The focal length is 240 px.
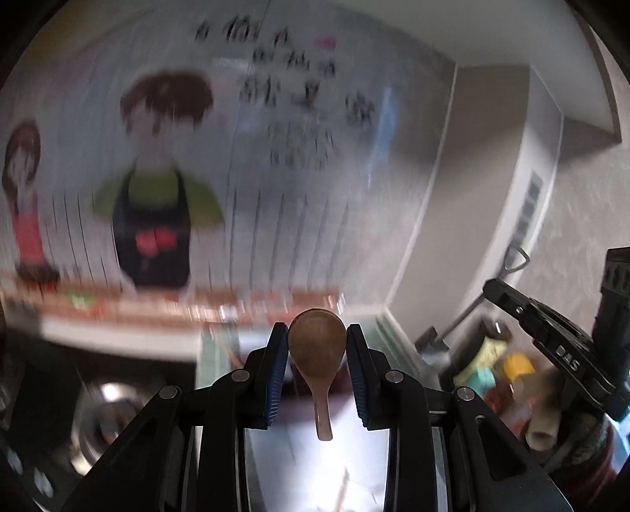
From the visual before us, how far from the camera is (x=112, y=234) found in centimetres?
33.2

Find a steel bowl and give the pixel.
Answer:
(106, 412)

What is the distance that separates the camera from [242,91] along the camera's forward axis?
29.0 cm

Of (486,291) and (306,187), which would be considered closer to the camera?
(486,291)

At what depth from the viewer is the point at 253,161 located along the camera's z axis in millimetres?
357

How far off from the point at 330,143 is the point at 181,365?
19.57 inches

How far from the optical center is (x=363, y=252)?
0.513m

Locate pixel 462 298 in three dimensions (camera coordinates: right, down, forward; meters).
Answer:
(0.273, 0.059, 0.390)

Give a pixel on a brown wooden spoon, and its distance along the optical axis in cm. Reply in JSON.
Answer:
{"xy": [317, 346], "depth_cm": 11.8}

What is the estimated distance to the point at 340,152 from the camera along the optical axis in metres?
0.388

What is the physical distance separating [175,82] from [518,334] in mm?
815

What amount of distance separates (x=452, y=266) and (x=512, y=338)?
8.44 inches

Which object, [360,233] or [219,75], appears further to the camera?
[360,233]

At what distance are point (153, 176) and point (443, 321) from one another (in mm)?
596

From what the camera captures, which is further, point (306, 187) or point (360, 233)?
point (360, 233)

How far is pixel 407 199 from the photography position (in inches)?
18.78

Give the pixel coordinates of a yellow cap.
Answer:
[515, 366]

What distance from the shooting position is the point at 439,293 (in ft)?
1.477

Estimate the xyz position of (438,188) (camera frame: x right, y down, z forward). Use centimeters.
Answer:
(25.8, -16.5, 44.9)

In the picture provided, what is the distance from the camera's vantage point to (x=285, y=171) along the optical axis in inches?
15.01
